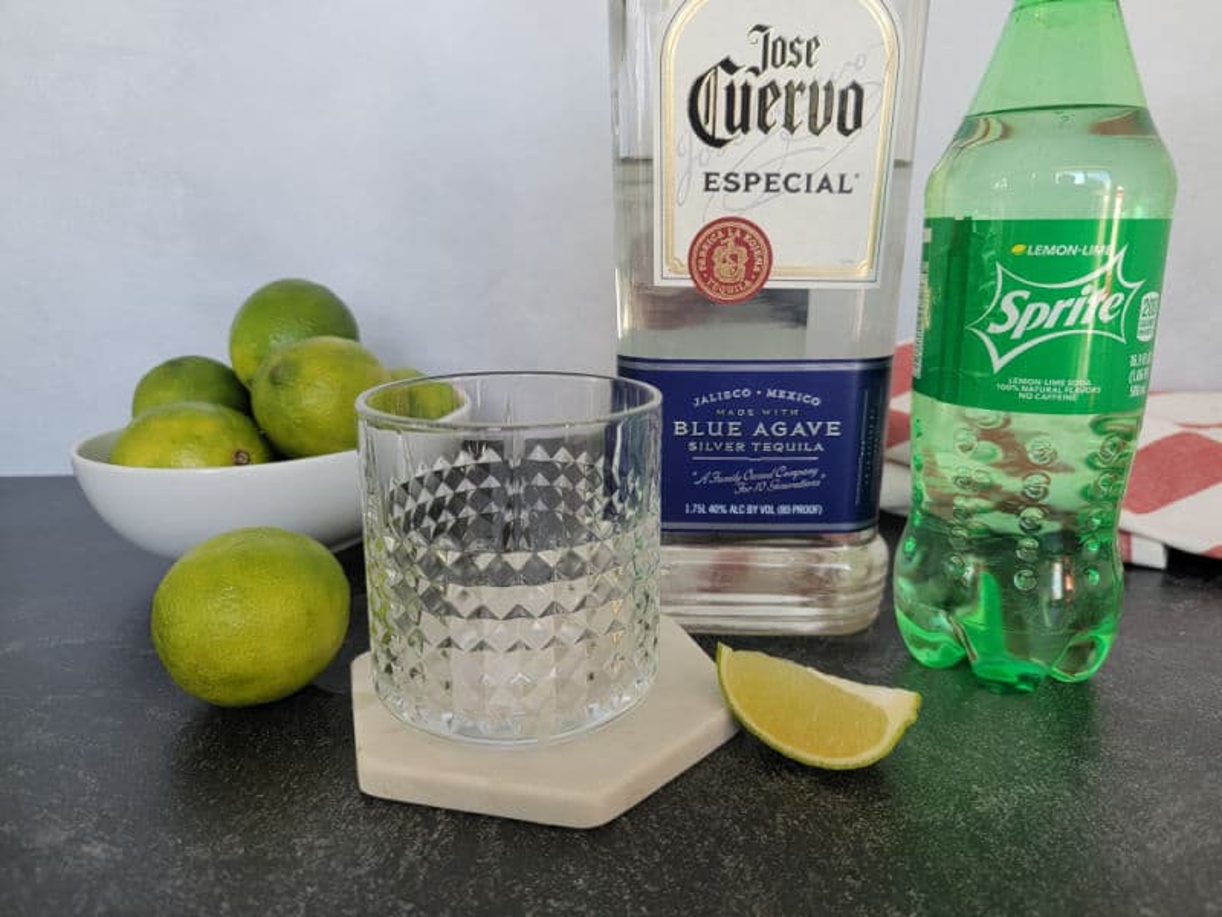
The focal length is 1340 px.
3D dist the lime wedge @ column 813, row 709 to the drinking glass @ column 510, row 550 = 9.4 cm
nearer item, the white bowl @ column 219, row 497 vs the drinking glass @ column 510, row 550 = The drinking glass
Distance (the marble coaster @ column 559, row 764, the white bowl @ column 219, row 497) = 16.6 cm
measured depth of the lime wedge @ column 813, row 709 = 36.7 cm
viewer distance to the marble coaster @ column 559, row 764 = 34.6 cm
